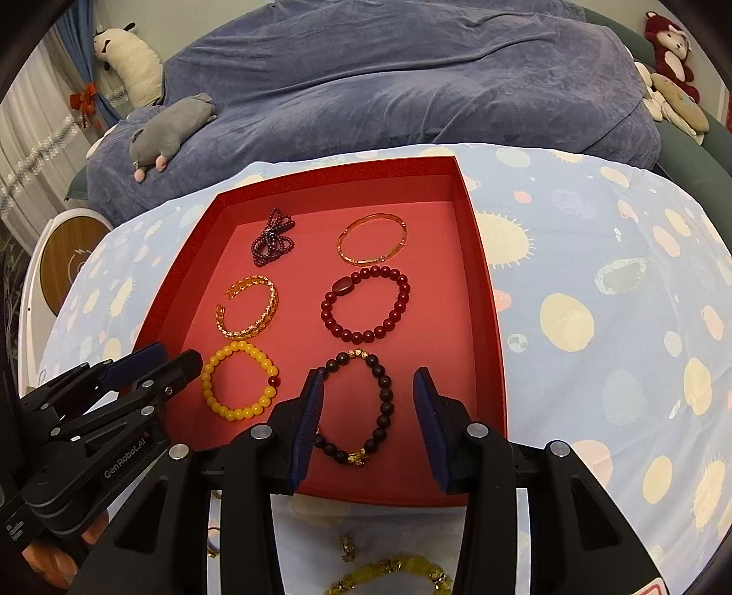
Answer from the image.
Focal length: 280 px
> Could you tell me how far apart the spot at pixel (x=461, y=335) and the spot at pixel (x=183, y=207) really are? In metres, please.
0.451
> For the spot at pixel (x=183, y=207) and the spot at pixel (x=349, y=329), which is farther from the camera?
spot at pixel (x=183, y=207)
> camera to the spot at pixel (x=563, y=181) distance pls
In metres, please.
0.246
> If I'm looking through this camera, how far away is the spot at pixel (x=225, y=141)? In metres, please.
0.698
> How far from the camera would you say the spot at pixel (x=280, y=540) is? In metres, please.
0.123
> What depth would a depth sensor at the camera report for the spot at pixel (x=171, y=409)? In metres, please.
0.180
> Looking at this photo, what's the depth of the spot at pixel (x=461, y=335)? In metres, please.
0.175
